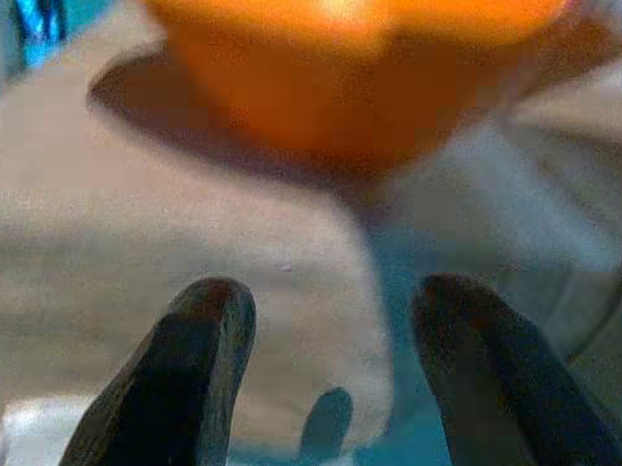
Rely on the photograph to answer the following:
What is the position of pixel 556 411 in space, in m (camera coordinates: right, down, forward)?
(0.030, 0.022, 0.063)

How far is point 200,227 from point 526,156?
14.6 cm

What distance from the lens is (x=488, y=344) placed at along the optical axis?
0.07 meters

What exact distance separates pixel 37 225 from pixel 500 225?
13.3cm

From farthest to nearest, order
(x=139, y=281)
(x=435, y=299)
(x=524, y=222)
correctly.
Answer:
1. (x=524, y=222)
2. (x=139, y=281)
3. (x=435, y=299)

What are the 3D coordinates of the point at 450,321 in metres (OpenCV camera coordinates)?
(0.023, 0.015, 0.086)

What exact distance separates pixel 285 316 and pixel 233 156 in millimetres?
54

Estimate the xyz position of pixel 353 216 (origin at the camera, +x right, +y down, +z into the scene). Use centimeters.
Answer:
(1.2, -0.5, 15.0)

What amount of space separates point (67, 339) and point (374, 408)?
90 millimetres

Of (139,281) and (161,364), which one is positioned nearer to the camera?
(161,364)

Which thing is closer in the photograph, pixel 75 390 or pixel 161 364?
pixel 161 364

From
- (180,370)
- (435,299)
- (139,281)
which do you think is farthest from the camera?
(139,281)

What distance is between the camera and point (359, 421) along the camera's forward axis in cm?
16.0

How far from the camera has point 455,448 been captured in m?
0.08

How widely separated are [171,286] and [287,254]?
30 millimetres

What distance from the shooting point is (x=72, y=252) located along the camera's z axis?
0.12 m

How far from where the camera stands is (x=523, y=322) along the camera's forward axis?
7.9 cm

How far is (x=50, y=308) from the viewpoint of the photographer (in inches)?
4.94

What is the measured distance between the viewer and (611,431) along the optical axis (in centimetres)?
6.1

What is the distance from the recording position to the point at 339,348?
0.462ft

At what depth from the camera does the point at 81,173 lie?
0.448 ft

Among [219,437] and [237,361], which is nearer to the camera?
[219,437]

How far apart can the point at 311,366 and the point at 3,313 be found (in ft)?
0.26
